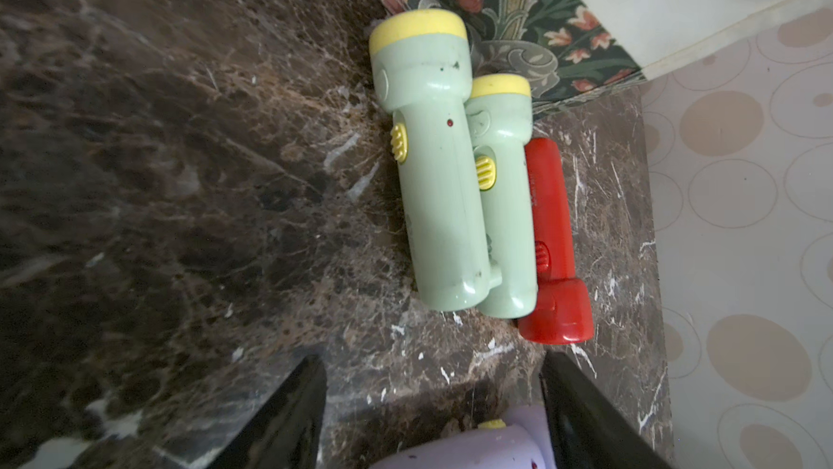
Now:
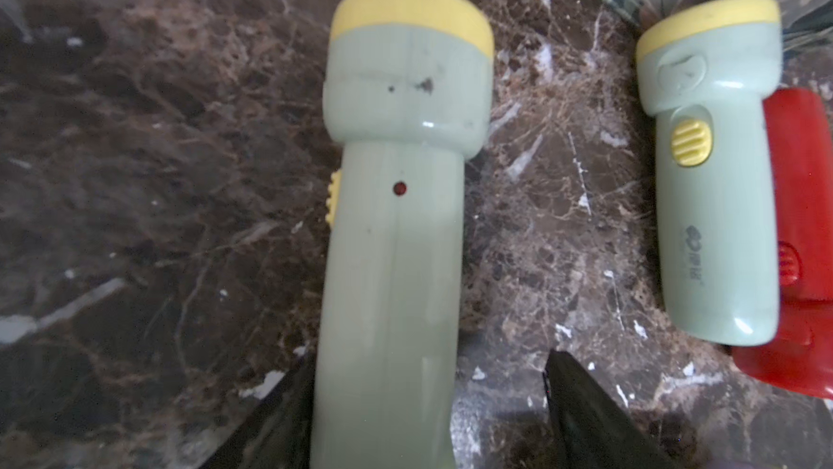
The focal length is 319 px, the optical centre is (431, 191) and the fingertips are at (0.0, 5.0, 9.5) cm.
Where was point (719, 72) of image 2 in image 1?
[498, 124]
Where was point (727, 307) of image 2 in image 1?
[508, 291]
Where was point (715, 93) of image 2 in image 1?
[497, 139]
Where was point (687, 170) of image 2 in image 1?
[482, 193]
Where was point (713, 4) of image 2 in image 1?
[493, 77]
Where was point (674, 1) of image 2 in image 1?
[476, 66]
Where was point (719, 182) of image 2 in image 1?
[501, 202]
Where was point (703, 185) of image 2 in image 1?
[492, 204]
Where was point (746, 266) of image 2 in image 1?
[517, 260]
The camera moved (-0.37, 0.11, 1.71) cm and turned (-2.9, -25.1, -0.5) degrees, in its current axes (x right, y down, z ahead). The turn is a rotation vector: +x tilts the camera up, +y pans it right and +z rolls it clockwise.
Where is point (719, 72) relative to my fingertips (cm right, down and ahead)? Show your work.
In image 1: (498, 124)
Lens distortion: small
With the camera's turn undone = (498, 124) rotated by (2.9, 25.1, 0.5) degrees = (674, 91)
Parallax in x = 674 − 719 = -45 px
Pixels from centre = 674 − 431 = 243 px
Depth = (focal length × move right − pixels from centre × move ahead) ÷ parallax = (319 × (-0.37) − 243 × 1.71) ÷ (-45) = (-118.03 − 415.53) ÷ (-45) = -533.56 ÷ (-45) = 11.9 cm
Right of the camera ≈ 10.8 cm
Down from the camera ≈ -4.1 cm
From the fingertips = (right, down, depth) − fingertips = (10.8, -4.1, 11.9) − (0.0, 5.0, 9.5) = (10.8, -9.1, 2.4) cm
Between the fingers? no
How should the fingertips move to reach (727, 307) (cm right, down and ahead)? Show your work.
In image 1: (508, 291)
Lens distortion: small
With the camera's turn undone = (508, 291) rotated by (2.9, 25.1, 0.5) degrees = (682, 297)
Parallax in x = 682 − 727 = -45 px
Pixels from centre = 682 − 431 = 251 px
Depth = (focal length × move right − pixels from centre × move ahead) ÷ parallax = (319 × (-0.37) − 251 × 1.71) ÷ (-45) = (-118.03 − 429.21) ÷ (-45) = -547.24 ÷ (-45) = 12.2 cm
Right of the camera ≈ 11.4 cm
Down from the camera ≈ 4.2 cm
From the fingertips = (right, down, depth) − fingertips = (11.4, 4.2, 12.2) − (0.0, 5.0, 9.5) = (11.4, -0.8, 2.7) cm
Between the fingers? no
